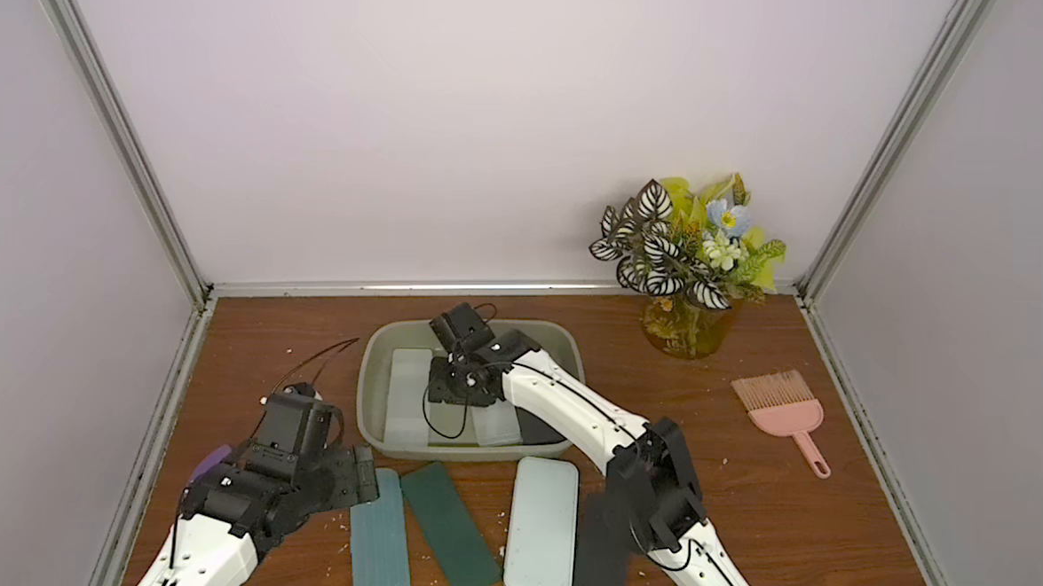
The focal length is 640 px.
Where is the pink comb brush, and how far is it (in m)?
(781, 404), 1.062 m
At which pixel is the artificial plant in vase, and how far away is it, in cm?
(693, 257), 93.1 cm
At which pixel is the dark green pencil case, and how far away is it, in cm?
(463, 558), 89.9 cm
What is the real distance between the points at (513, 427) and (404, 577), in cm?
27.7
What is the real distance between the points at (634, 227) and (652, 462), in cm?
39.9
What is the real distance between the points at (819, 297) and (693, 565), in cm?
79.3
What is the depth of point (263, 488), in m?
0.552
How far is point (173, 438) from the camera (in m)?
1.044
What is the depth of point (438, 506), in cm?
92.9
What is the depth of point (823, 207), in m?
1.105
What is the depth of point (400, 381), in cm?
108.0
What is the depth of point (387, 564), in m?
0.878
